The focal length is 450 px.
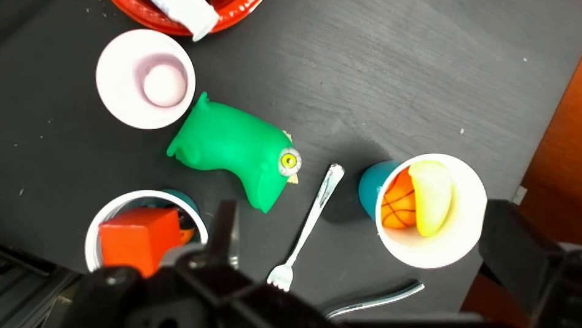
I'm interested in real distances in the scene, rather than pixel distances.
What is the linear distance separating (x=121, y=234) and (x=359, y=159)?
263mm

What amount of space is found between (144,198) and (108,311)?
0.284m

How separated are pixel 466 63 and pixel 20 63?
46.5cm

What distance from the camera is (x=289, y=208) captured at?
19.46 inches

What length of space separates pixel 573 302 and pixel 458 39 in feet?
1.484

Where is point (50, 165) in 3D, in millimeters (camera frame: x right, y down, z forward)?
(-248, 2, 455)

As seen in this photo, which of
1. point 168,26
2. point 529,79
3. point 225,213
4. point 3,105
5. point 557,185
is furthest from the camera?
point 557,185

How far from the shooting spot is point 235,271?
4.39 inches

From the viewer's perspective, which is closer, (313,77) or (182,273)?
(182,273)

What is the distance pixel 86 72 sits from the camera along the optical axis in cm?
45.0

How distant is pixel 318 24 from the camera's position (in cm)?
47.5

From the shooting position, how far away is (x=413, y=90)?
497 millimetres

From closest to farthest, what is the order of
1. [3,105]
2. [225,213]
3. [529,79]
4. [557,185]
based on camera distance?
[225,213], [3,105], [529,79], [557,185]

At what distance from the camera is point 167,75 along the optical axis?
433 millimetres

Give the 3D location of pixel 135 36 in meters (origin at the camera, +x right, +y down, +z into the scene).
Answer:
(-0.124, -0.102, 0.355)

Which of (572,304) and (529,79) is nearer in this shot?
(572,304)

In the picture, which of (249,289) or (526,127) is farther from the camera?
(526,127)

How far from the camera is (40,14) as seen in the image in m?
0.438

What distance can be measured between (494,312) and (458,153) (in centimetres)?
115.1

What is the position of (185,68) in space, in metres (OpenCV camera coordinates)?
(-0.090, -0.082, 0.380)

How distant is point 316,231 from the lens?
1.646ft

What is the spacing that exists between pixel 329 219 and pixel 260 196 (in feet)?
0.360

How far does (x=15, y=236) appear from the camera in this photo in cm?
45.7
